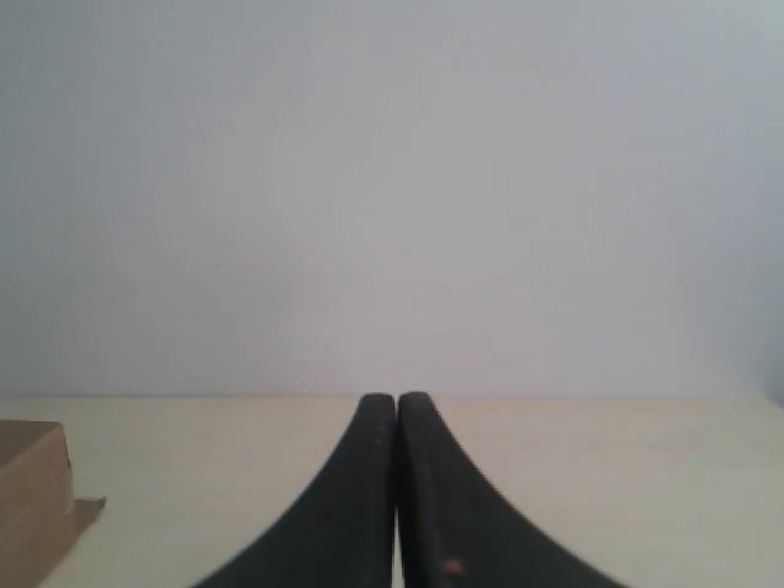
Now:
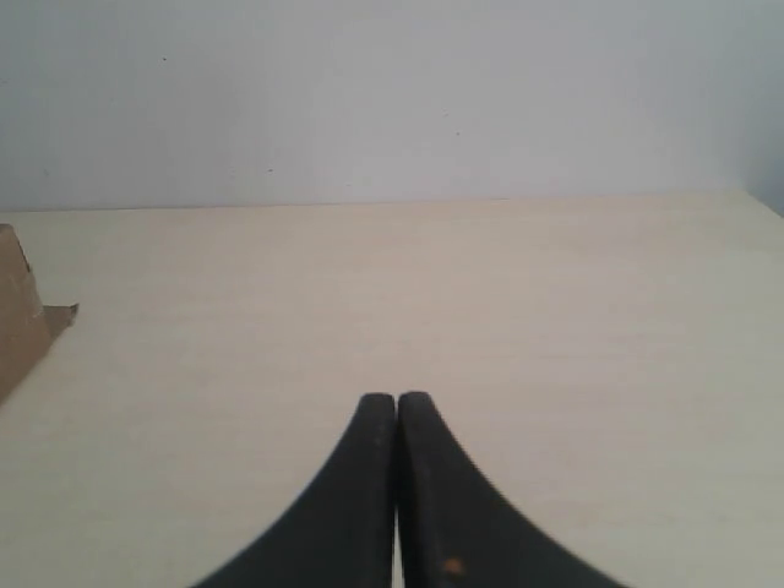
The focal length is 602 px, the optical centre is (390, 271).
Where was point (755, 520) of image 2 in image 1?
out of view
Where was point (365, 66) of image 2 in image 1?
[395, 274]
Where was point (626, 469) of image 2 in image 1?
out of view
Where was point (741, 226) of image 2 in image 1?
[765, 436]
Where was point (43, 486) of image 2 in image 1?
out of view
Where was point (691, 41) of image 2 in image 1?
[693, 259]
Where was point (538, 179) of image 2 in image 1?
[558, 380]
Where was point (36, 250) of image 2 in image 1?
[73, 438]
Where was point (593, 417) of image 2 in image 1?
out of view
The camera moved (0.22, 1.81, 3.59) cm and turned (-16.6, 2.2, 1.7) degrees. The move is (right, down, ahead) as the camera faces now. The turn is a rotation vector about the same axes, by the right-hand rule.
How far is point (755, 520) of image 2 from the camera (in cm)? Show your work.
Match in image 1: out of view, so can't triangulate
Depth ~ 32.7 cm
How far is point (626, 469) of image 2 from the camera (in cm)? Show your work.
Match in image 1: out of view, so can't triangulate
Depth ~ 35.7 cm
